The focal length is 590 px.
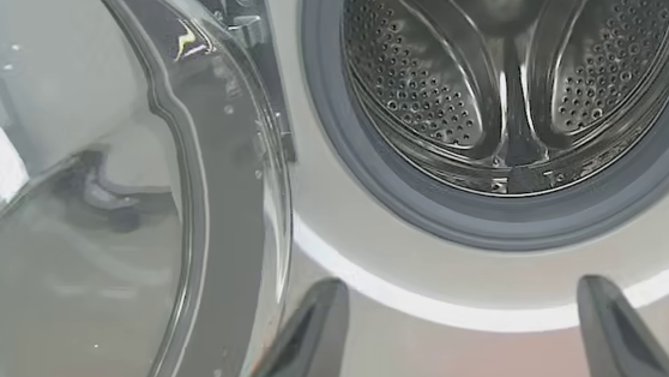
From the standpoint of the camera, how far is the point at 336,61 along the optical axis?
432mm

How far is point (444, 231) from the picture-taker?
47.9 cm

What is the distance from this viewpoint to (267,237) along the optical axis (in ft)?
1.066

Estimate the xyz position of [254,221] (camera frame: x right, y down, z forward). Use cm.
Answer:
(-4.1, 1.9, 32.8)

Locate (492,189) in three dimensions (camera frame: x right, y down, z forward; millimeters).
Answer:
(140, 2, 501)

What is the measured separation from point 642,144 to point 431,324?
0.234m

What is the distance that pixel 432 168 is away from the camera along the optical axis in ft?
1.666

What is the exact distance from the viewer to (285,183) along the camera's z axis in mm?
311

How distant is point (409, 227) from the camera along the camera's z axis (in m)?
0.488

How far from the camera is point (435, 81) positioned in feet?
2.523

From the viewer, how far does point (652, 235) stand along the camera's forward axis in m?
0.439

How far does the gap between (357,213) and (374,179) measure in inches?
1.40

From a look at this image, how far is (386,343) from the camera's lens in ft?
1.717

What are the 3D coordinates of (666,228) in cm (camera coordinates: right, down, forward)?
(27.0, 3.4, 43.4)
